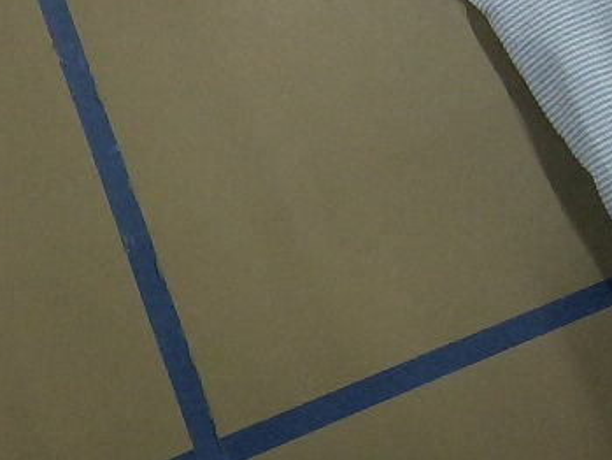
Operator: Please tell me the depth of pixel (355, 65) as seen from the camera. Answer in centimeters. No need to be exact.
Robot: 32 cm.
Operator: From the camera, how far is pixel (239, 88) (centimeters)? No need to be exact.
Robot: 31 cm.
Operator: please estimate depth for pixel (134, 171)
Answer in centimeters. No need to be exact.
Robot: 30 cm.
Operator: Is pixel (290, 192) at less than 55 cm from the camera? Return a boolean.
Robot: True
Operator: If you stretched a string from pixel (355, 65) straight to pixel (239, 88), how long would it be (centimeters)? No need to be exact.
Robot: 5 cm.
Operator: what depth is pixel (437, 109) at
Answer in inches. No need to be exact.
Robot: 13 in.
